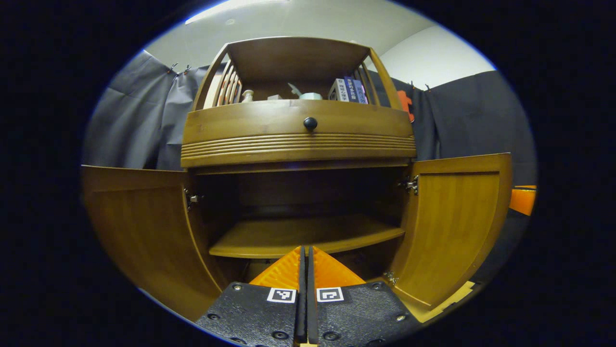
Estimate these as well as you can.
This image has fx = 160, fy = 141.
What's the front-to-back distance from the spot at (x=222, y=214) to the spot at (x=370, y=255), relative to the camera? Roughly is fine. 4 inches.
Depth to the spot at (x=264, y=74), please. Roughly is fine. 23 inches.
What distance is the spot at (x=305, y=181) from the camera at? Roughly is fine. 24 inches.
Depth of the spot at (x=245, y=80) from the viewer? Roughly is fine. 24 inches.
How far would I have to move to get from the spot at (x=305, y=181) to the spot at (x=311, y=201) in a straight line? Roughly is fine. 4 inches.
